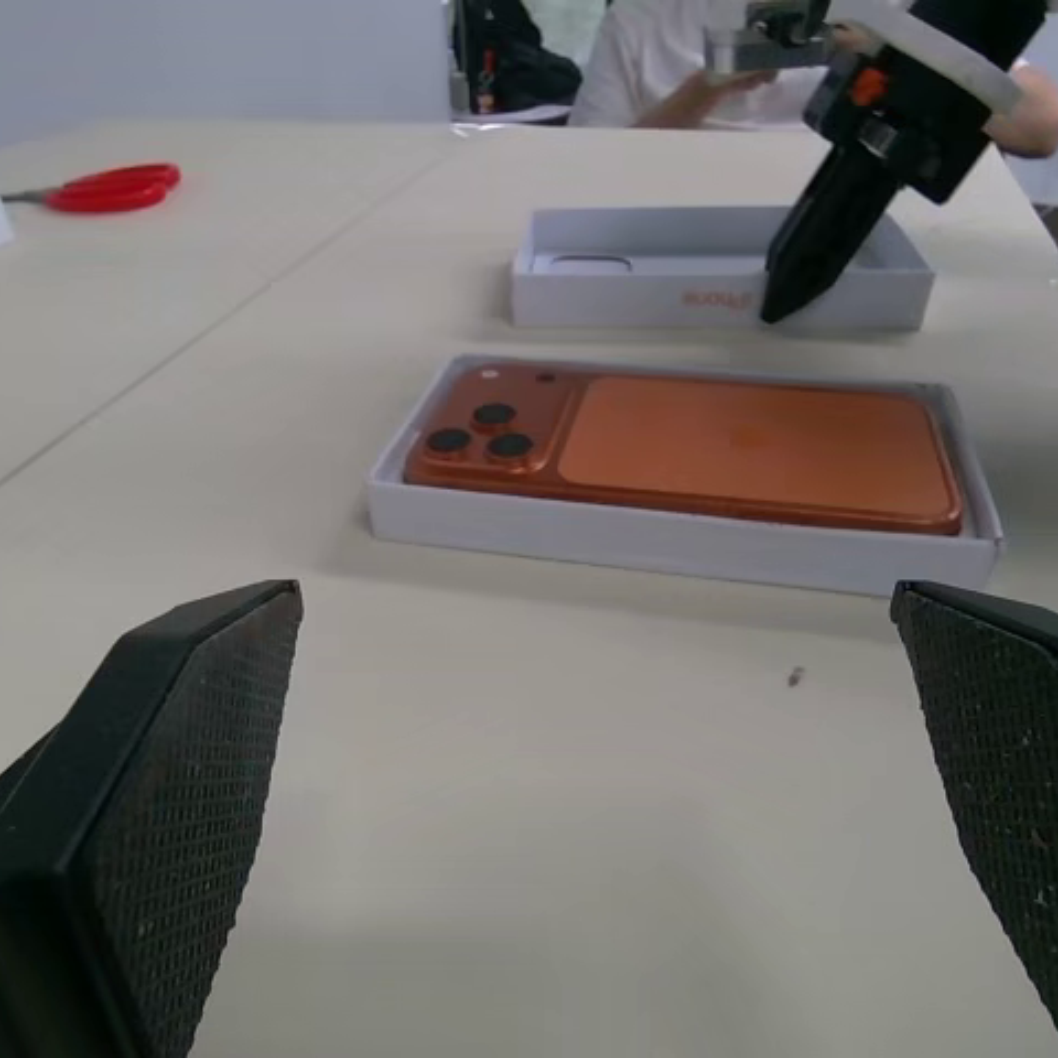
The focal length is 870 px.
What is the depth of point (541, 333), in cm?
37.8
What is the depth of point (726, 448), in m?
0.256
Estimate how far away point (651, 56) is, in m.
1.102
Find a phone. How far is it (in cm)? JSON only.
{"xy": [829, 457], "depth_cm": 25.0}
